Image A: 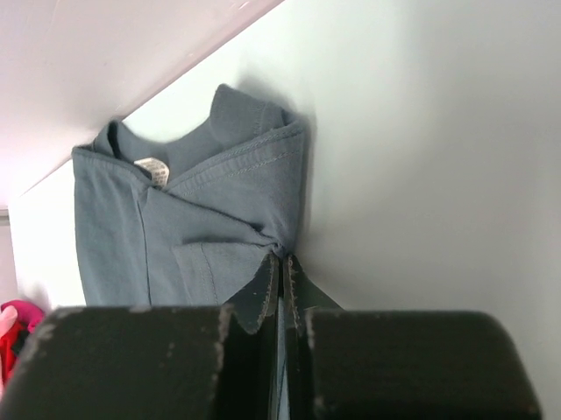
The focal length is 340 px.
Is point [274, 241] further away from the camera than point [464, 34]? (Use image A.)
yes

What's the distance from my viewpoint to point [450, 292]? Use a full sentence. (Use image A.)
Looking through the camera, point [450, 292] is about 12.8 centimetres away.

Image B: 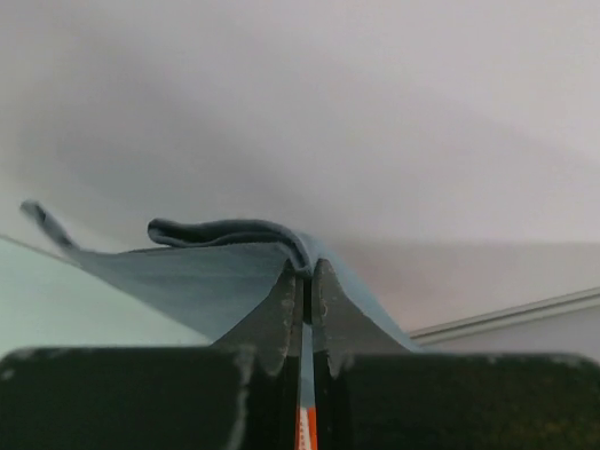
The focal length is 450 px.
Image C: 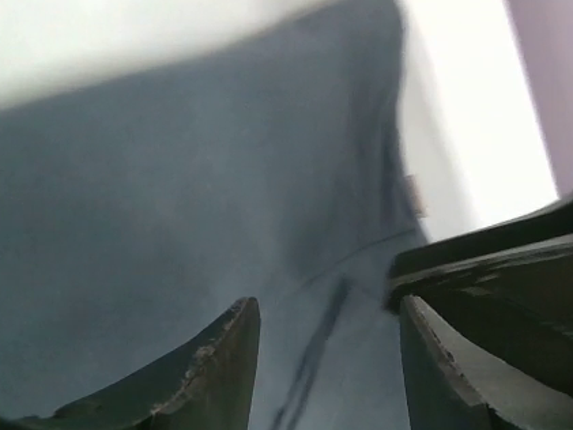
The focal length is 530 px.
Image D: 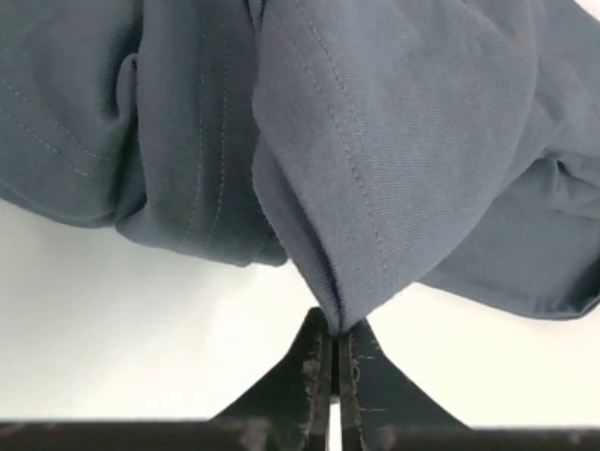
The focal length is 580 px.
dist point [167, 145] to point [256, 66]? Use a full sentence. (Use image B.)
The estimated distance from point [256, 66] to point [167, 145] is 11.9 centimetres.

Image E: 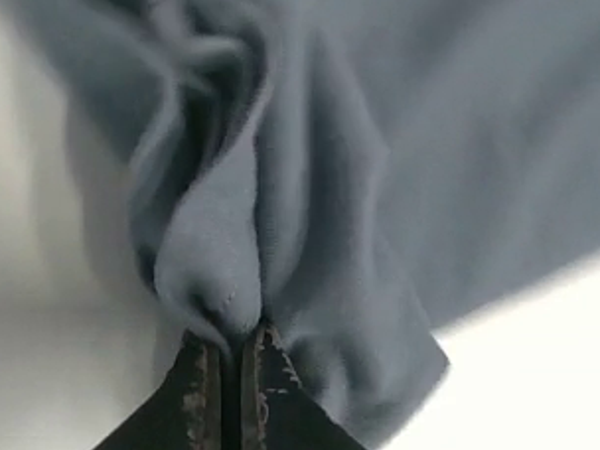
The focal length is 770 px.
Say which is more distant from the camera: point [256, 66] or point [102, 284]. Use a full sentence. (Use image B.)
Seen from the camera, of point [256, 66] and point [102, 284] the further one is point [102, 284].

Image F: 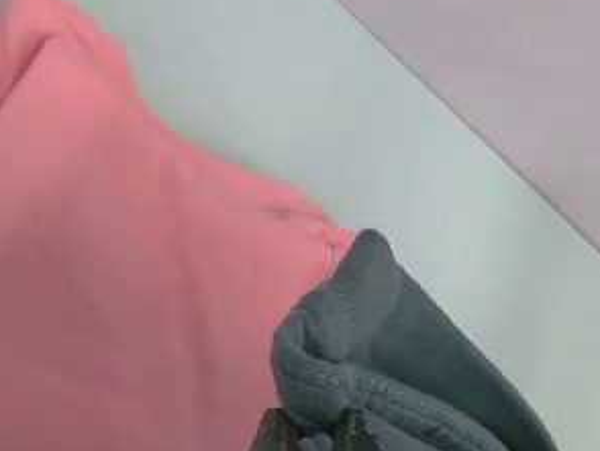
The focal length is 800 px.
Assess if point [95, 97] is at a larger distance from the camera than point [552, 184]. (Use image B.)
no

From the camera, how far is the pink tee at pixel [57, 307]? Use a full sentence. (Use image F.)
The pink tee at pixel [57, 307] is at a depth of 32.6 centimetres.

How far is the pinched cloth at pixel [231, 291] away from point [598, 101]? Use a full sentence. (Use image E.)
The estimated distance from point [598, 101] to the pinched cloth at pixel [231, 291] is 17.4 centimetres.

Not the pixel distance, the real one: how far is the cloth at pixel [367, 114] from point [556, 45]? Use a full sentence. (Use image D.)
The distance from the cloth at pixel [367, 114] to point [556, 45] is 16.9 centimetres.

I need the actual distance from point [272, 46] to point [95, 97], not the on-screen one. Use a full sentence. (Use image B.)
The estimated distance from point [95, 97] to point [272, 46] is 13.9 centimetres.

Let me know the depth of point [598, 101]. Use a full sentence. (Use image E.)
Looking through the camera, point [598, 101] is about 26.4 centimetres away.

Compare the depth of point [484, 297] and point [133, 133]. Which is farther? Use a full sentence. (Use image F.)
Out of point [484, 297] and point [133, 133], the one further from the camera is point [484, 297].

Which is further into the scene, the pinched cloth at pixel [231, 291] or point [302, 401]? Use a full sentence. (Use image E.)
Between the pinched cloth at pixel [231, 291] and point [302, 401], the one lying at greater depth is the pinched cloth at pixel [231, 291].

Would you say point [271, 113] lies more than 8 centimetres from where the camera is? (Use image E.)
yes

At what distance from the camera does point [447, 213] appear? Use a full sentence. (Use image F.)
The distance between the lens and point [447, 213] is 56.8 centimetres.

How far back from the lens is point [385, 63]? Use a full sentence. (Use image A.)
The estimated depth of point [385, 63] from the camera is 13.9 centimetres.

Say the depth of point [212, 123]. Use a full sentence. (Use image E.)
Point [212, 123] appears at a camera distance of 15.9 centimetres.

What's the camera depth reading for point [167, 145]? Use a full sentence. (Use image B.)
From where the picture was taken, point [167, 145] is about 38.6 centimetres away.

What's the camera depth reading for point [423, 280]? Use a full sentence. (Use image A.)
The distance between the lens and point [423, 280] is 13.5 centimetres.

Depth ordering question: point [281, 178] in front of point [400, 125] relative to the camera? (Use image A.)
no

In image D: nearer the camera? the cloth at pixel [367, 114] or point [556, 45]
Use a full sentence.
Weighing the cloth at pixel [367, 114] against point [556, 45] for camera distance, the nearer is the cloth at pixel [367, 114].

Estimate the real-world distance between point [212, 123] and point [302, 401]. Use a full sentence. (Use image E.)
The direct distance between point [212, 123] and point [302, 401] works out to 7.4 centimetres.

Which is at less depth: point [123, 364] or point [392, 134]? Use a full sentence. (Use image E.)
Between point [123, 364] and point [392, 134], the one that comes first in depth is point [123, 364].

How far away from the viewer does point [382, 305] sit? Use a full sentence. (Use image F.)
Point [382, 305] lies at roughly 17.0 centimetres from the camera.

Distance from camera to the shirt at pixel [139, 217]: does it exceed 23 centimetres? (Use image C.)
no

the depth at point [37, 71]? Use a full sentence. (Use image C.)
The depth of point [37, 71] is 16.6 centimetres.

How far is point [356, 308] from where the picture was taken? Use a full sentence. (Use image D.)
The depth of point [356, 308] is 12.6 centimetres.

